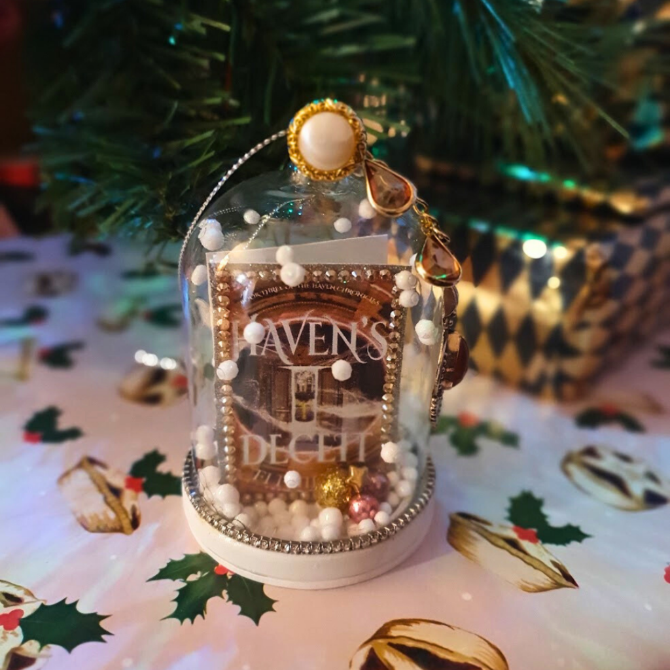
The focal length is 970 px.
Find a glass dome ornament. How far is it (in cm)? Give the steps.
Position in the image: (317, 361)
Endpoints: (303, 585), (330, 100)
Apparent size = √((330 - 303)² + (585 - 100)²) = 486 px
Actual size ≈ 11.5 cm
Depth = focal length · actual size / apparent size = 970 · 11.5 / 486 = 23.0 cm
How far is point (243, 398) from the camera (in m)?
0.23
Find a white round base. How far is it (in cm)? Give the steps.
Position in the image: (309, 563)
Endpoints: (201, 547), (414, 551)
Apparent size = √((414 - 201)² + (551 - 547)²) = 213 px
Actual size ≈ 5.0 cm
Depth = focal length · actual size / apparent size = 970 · 5.0 / 213 = 22.8 cm
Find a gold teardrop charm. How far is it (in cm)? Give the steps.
Position in the image: (388, 189)
Endpoints: (365, 161), (406, 211)
Apparent size = √((406 - 365)² + (211 - 161)²) = 65 px
Actual size ≈ 1.4 cm
Depth = focal length · actual size / apparent size = 970 · 1.4 / 65 = 20.9 cm
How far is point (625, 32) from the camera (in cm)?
28.9
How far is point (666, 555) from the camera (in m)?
0.24
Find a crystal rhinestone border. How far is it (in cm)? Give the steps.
Position in the image: (297, 544)
Endpoints: (196, 511), (417, 515)
Apparent size = √((417 - 196)² + (515 - 511)²) = 221 px
Actual size ≈ 5.3 cm
Depth = focal length · actual size / apparent size = 970 · 5.3 / 221 = 23.3 cm
